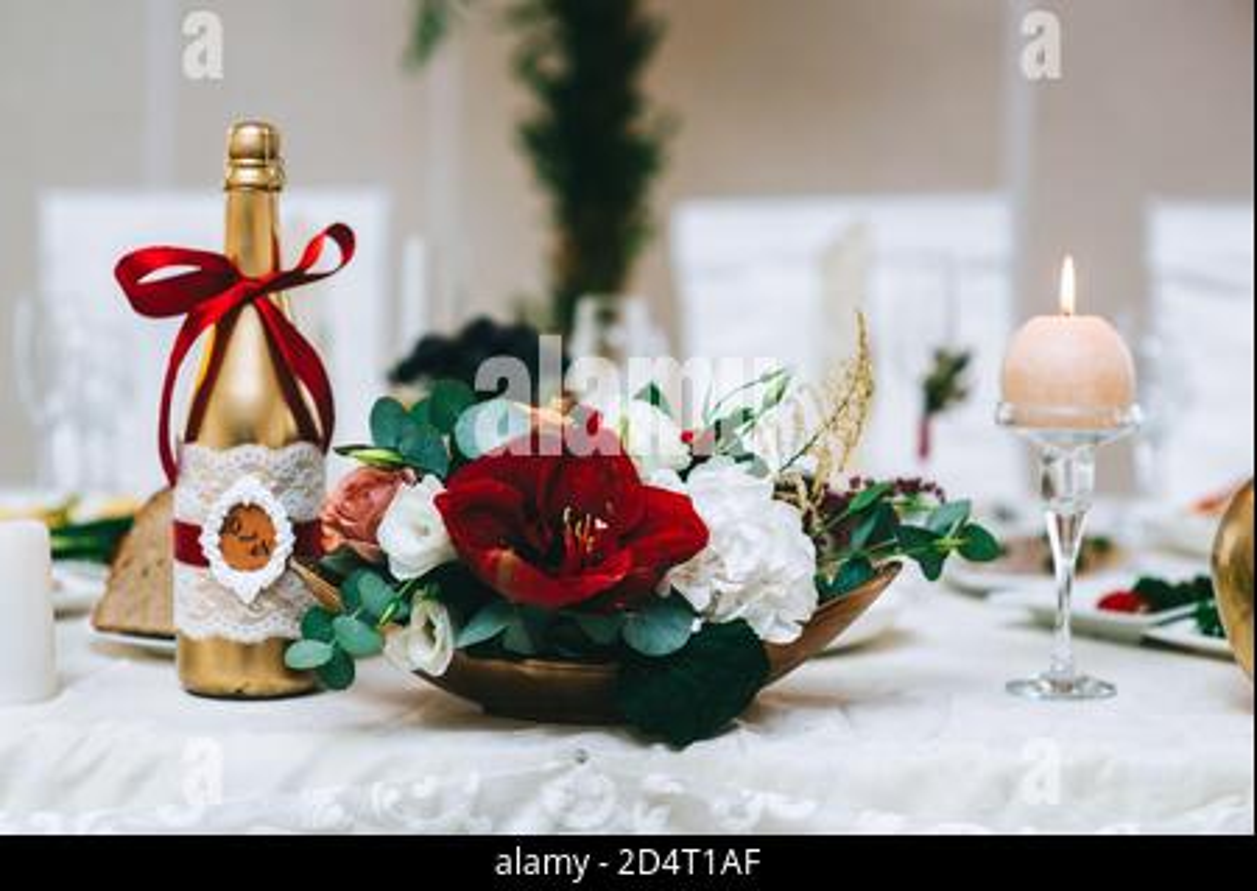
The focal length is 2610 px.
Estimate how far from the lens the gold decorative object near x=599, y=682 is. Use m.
1.34 m
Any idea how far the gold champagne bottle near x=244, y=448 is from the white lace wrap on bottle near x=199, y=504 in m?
0.04 m
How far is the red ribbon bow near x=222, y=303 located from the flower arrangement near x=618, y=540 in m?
0.28 m
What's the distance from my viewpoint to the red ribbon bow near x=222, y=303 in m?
1.43 m
